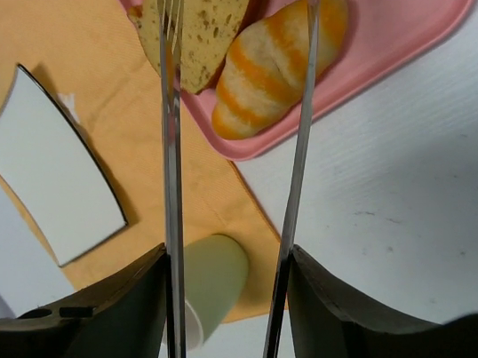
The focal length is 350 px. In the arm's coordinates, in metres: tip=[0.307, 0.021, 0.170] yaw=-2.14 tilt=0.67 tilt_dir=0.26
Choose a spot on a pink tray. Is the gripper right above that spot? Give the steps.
Pink tray: pixel (395, 27)
Spot straight below the gripper: (339, 156)
Gap right in the picture ≈ 0.026 m
Gap up in the picture ≈ 0.090 m
Picture right, in the arm's axes = (cos(yaw), sin(yaw)) = (cos(-2.14), sin(-2.14)) = (-0.539, -0.842)
Picture up, in the arm's axes = (-sin(yaw), cos(yaw)) = (0.842, -0.539)
Move = gap right · picture right + gap up · picture up = 0.026 · (-0.539, -0.842) + 0.090 · (0.842, -0.539) = (0.062, -0.070) m
New position = tip + move = (0.307, 0.021) + (0.062, -0.070) = (0.369, -0.049) m
Distance to move = √(0.062² + (-0.070)²) = 0.094 m
Lined up (within 0.02 m)? 0.094 ≥ 0.02, so no
